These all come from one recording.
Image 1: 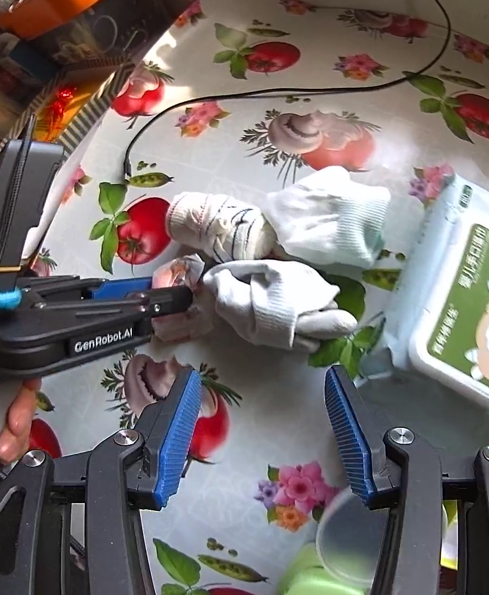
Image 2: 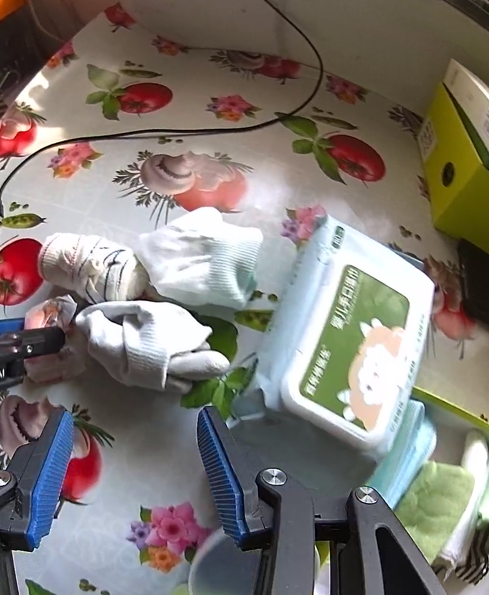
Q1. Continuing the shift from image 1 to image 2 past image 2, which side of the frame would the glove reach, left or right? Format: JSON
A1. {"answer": "left"}

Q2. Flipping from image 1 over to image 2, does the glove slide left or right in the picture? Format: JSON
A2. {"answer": "left"}

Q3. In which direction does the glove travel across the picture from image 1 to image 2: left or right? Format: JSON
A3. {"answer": "left"}

